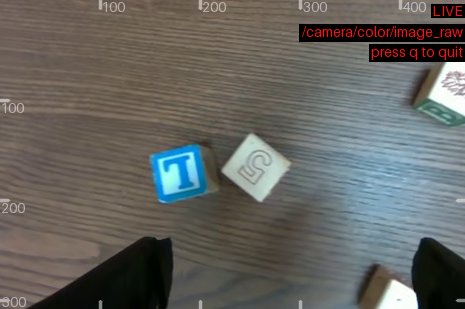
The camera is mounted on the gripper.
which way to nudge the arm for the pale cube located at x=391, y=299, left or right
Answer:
right
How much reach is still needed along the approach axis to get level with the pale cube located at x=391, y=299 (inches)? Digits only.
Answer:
2.3
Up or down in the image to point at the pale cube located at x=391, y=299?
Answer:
down
